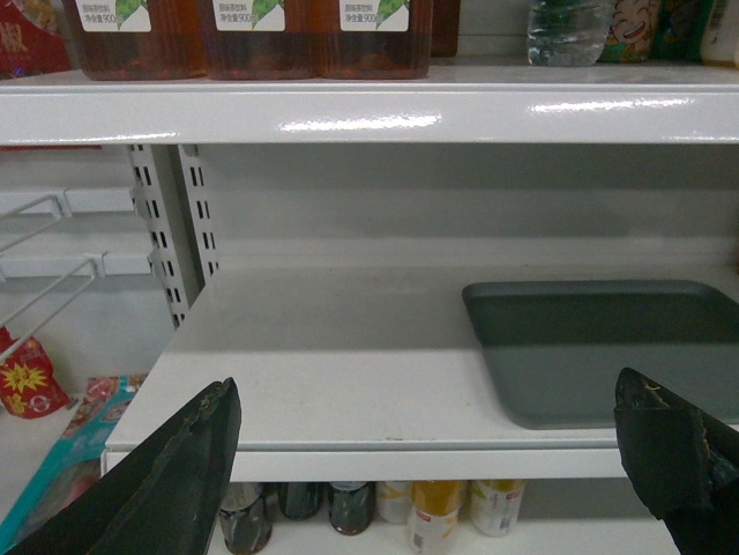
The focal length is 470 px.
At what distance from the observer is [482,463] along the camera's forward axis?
0.410 metres

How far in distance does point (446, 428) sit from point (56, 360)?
677 mm

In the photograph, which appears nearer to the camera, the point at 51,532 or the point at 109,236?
the point at 51,532

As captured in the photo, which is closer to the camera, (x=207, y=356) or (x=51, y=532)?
(x=51, y=532)

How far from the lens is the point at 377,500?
628 mm

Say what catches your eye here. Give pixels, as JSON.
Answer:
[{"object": "tray", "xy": [602, 348]}]

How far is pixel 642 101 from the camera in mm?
269

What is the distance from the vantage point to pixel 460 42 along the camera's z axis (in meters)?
0.539

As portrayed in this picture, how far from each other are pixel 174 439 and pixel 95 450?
708 mm

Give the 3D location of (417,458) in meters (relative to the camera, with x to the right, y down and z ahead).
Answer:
(0.032, 0.152, 0.408)

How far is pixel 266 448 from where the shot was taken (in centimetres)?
41.3

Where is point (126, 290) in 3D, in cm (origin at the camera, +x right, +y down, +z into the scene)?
(-38.8, 0.8, 70.6)

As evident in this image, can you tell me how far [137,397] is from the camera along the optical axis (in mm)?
470

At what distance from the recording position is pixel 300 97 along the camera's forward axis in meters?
0.267

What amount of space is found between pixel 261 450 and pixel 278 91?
0.300 metres

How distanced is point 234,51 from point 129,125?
0.077 meters

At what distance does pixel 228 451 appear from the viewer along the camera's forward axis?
0.312 ft

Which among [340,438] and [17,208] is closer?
[340,438]
